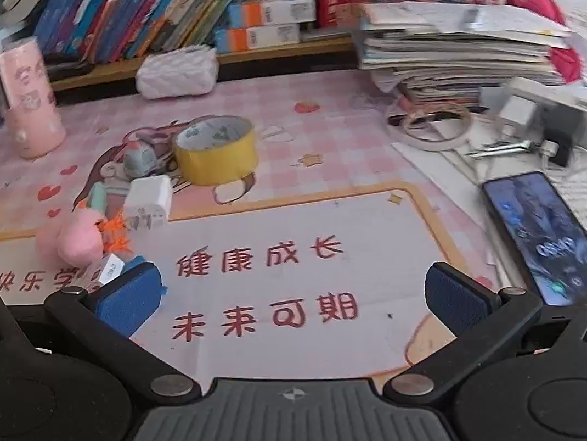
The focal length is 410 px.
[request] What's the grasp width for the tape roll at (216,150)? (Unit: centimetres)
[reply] Maybe 8.5 centimetres.
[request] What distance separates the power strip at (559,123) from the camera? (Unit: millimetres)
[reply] Close to 379 millimetres.
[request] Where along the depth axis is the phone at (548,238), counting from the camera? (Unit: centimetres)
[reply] Close to 29.0 centimetres.
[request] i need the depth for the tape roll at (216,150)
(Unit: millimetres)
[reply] Somewhere near 407 millimetres.
